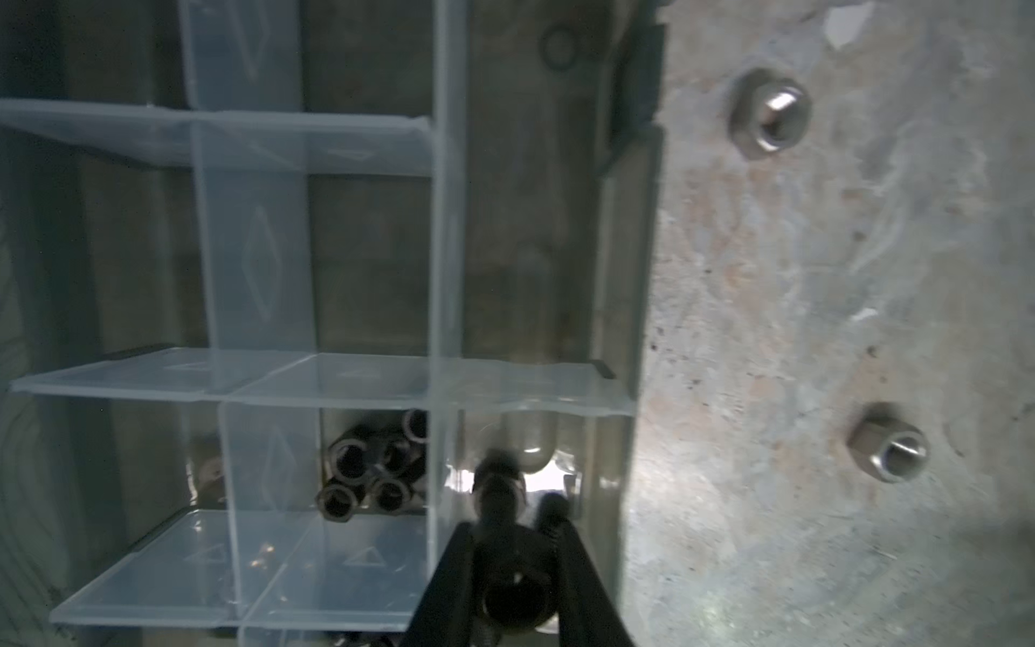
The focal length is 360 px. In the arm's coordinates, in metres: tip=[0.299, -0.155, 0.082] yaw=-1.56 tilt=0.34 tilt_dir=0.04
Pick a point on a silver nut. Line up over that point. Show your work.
Silver nut: pixel (771, 115)
Where the gripper would land: (508, 541)
Offset right in the picture ≈ 0.102 m
Offset up in the picture ≈ 0.121 m
Picture right, in the arm's axes = (cos(yaw), sin(yaw)) = (cos(-1.56), sin(-1.56)) = (0.011, -1.000)
Picture up, in the arm's axes = (-sin(yaw), cos(yaw)) = (1.000, 0.011)
Move = offset right × picture right + offset up × picture up = 0.102 × (0.011, -1.000) + 0.121 × (1.000, 0.011) = (0.122, -0.101) m
Goal = tip + move = (0.299, -0.155) + (0.122, -0.101) = (0.421, -0.256) m
Length of the move = √(0.122² + (-0.101)²) = 0.158 m
Lined up to begin with (within 0.02 m)? 0.158 ≥ 0.02, so no
